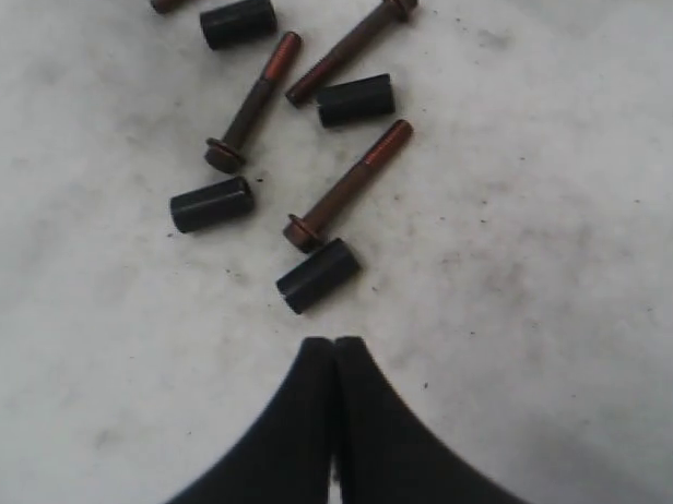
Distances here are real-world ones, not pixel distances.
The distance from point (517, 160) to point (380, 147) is 6.1 cm.
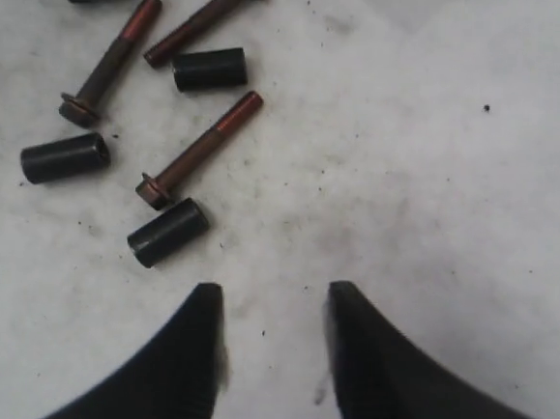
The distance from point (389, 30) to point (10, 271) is 22.0 cm.
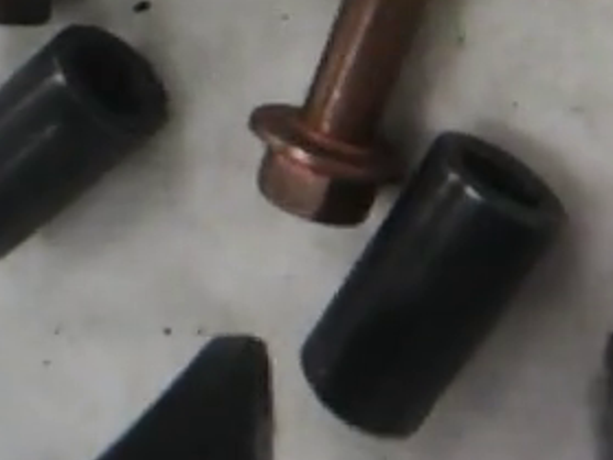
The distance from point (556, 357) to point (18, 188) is 7.5 cm.
